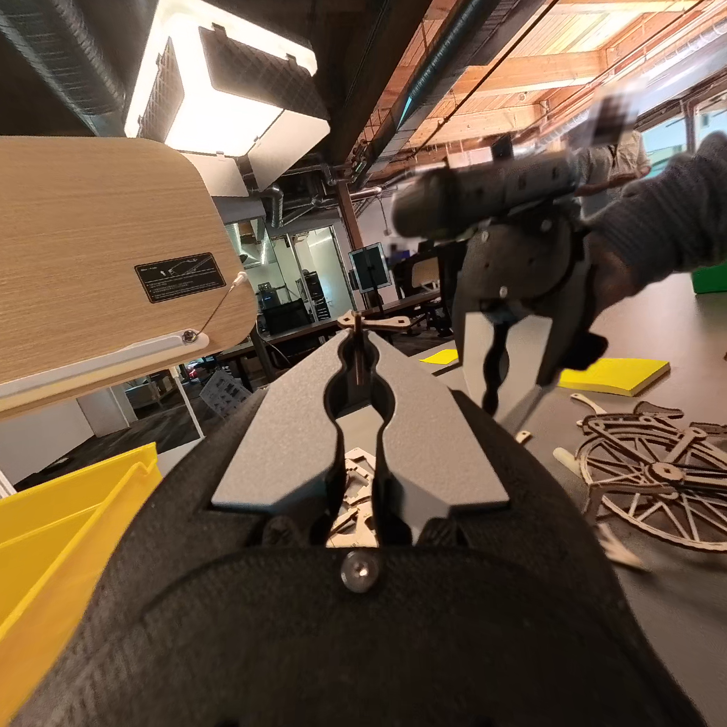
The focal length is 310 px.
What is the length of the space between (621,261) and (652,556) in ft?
0.584

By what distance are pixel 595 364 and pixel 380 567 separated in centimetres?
39.8

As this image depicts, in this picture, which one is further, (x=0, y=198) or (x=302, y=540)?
(x=0, y=198)

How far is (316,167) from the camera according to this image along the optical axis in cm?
458.7

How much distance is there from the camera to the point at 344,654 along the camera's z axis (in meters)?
0.042

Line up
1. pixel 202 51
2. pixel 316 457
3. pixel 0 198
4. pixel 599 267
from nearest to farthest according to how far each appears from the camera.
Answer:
pixel 316 457 < pixel 599 267 < pixel 0 198 < pixel 202 51

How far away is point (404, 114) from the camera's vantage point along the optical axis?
11.530ft

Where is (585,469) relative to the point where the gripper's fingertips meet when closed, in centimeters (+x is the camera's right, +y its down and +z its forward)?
(11.9, 7.2, 1.1)

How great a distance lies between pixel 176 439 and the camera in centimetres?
307.3

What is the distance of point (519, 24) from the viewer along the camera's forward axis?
2.556 meters

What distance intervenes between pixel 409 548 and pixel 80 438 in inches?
215.48

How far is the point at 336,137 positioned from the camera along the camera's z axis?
170.00 inches

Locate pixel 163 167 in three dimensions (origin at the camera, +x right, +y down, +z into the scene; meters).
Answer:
(-0.208, -0.204, 0.318)

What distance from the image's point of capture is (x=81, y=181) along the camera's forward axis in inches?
11.10

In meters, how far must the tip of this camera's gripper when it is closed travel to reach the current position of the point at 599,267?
0.177

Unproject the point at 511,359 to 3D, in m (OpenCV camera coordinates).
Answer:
(0.095, -0.003, 0.195)

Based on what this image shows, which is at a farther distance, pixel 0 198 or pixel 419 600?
pixel 0 198

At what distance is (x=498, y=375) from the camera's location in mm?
221

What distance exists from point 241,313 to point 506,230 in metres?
0.253

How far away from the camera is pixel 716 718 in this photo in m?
0.097

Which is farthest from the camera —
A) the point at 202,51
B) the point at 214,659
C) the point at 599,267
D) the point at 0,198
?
the point at 202,51

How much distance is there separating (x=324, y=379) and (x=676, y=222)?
0.253m

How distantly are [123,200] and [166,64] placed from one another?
19.8cm

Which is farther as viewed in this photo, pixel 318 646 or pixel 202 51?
pixel 202 51

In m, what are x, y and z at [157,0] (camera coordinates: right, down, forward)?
(-0.217, -0.382, 0.321)

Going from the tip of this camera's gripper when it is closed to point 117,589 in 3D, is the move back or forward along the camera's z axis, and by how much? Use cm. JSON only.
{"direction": "back", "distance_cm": 10.1}

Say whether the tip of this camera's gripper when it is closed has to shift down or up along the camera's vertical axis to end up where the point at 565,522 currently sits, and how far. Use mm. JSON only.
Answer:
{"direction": "down", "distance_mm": 47}
